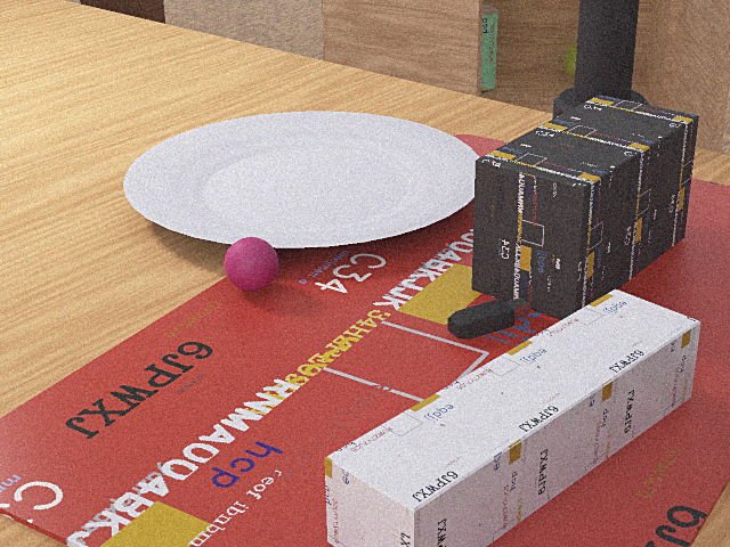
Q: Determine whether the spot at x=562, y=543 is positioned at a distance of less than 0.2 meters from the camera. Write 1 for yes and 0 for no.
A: 0
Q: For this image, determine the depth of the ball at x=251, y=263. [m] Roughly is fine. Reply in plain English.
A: The z-distance from the camera to the ball at x=251, y=263 is 0.64 meters.
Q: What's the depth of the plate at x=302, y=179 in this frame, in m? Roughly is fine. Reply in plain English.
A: The plate at x=302, y=179 lies at roughly 0.79 meters from the camera.
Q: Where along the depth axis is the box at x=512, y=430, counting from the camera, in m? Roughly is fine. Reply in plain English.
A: The box at x=512, y=430 has a depth from the camera of 0.46 meters.
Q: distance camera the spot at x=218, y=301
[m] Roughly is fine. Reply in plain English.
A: The spot at x=218, y=301 sits 0.65 meters from the camera.
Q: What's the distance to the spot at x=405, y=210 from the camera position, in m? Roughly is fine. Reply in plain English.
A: The camera's distance to the spot at x=405, y=210 comes out to 0.73 meters.
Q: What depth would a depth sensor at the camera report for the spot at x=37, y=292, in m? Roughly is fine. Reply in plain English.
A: Looking through the camera, the spot at x=37, y=292 is about 0.67 meters away.
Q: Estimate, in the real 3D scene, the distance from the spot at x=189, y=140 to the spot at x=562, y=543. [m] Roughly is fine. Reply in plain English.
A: The direct distance between the spot at x=189, y=140 and the spot at x=562, y=543 works out to 0.47 meters.
